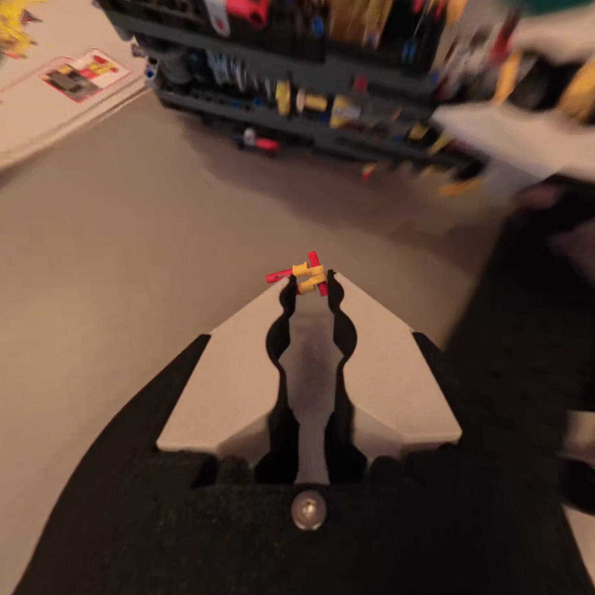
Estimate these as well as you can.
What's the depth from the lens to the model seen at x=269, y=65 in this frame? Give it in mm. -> 149 millimeters
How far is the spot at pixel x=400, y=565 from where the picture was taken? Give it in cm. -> 4.2 centimeters
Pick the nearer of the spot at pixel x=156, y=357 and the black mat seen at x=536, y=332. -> the spot at pixel x=156, y=357
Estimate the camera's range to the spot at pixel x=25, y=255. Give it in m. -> 0.175 meters
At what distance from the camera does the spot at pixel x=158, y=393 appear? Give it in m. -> 0.077 meters
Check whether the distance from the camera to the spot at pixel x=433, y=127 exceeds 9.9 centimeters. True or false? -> true
